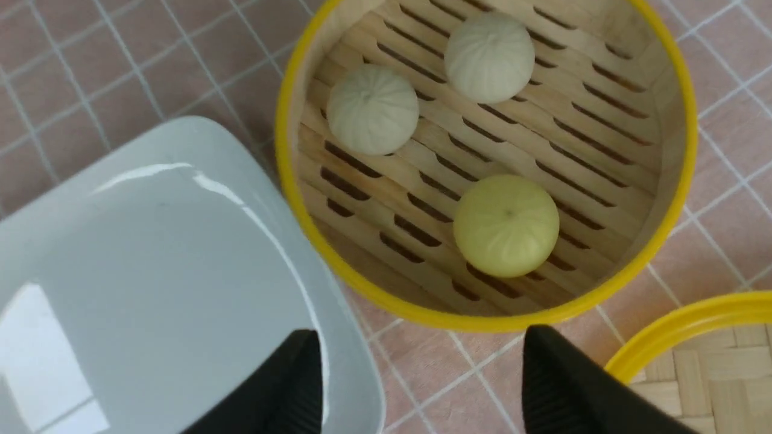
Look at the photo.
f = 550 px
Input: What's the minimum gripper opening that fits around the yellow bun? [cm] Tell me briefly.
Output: Close to 5.2 centimetres.
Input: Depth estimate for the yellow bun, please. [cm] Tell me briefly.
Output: It's about 26.6 centimetres away.
